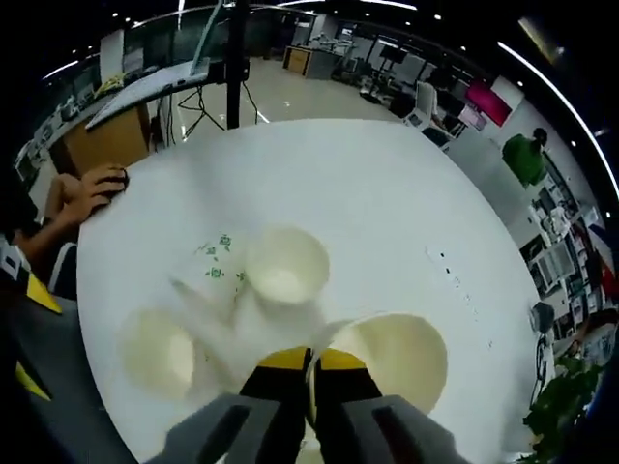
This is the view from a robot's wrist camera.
Q1. How far does the camera sit from point (466, 356)? In millimeters, please. No need to be exact.
A1. ~244 millimetres

Q2. Estimate how far from the lens point (337, 108) is. In millimeters, please. No need to be exact.
A2. ~2257 millimetres

Q3. what is the distance from camera to point (455, 177) minus the distance to point (448, 194)
In millimeters, please. No need to be exact.
A3. ~99 millimetres

Q4. Tell me the distance from the camera to point (280, 89). In millimeters, please. No need to be exact.
A4. ~2319 millimetres

